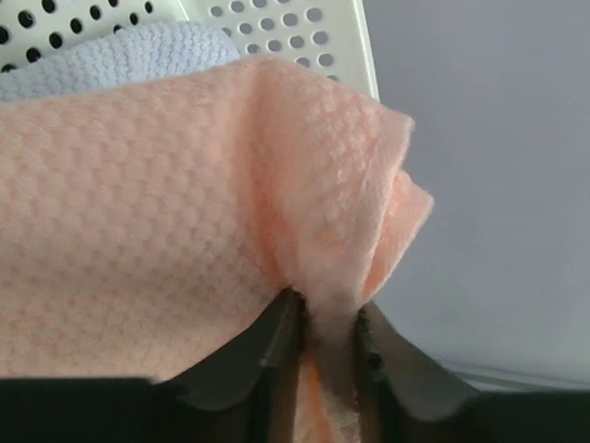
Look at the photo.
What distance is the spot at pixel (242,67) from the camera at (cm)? 14.4 cm from the camera.
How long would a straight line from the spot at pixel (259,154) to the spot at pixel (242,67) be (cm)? About 2.7 cm.
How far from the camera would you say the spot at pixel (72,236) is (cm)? It's 12.8 cm away.
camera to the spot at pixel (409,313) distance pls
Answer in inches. I'd say 20.2 in.
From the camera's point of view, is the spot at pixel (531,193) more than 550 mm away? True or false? False
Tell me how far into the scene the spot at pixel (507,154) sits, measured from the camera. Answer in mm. 329 mm.
